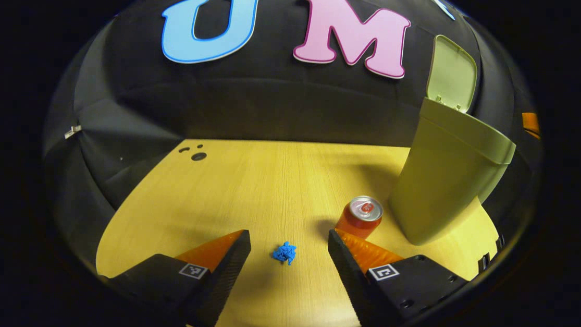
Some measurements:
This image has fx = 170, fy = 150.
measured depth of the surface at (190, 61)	33.0cm
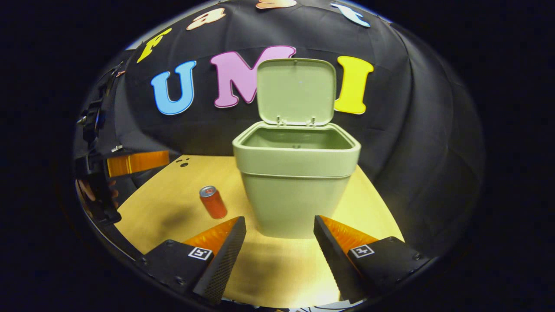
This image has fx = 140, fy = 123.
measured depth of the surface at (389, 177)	61.3cm
